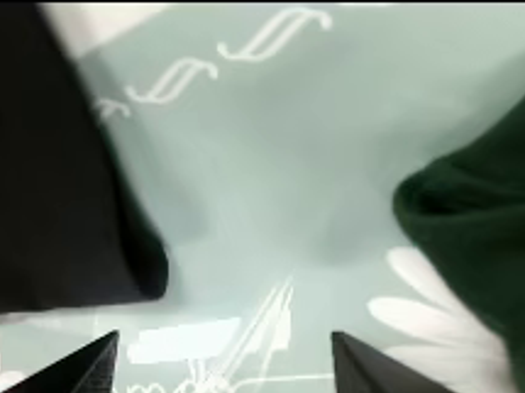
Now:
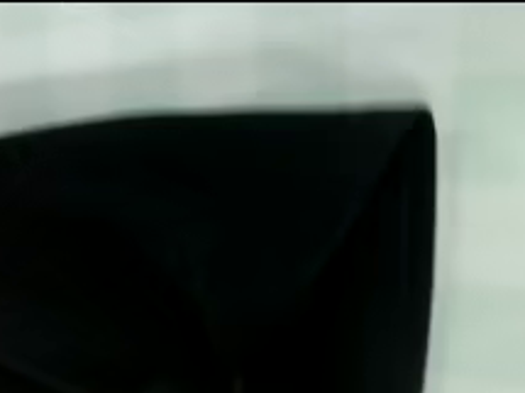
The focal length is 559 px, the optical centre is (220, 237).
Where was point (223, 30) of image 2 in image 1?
out of view
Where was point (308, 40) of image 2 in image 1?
out of view
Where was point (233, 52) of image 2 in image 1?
out of view
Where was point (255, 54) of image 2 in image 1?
out of view
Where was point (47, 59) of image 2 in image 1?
out of view
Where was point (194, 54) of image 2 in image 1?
out of view
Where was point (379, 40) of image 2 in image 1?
out of view
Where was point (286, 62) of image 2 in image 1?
out of view
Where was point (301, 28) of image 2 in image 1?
out of view
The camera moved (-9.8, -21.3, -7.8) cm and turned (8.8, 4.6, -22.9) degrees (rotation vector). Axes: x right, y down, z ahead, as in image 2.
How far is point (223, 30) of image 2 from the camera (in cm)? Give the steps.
Same point in image 1: out of view, so can't triangulate
Estimated depth: about 25.6 cm
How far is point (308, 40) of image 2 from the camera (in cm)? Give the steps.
Same point in image 1: out of view, so can't triangulate
Estimated depth: about 23.9 cm
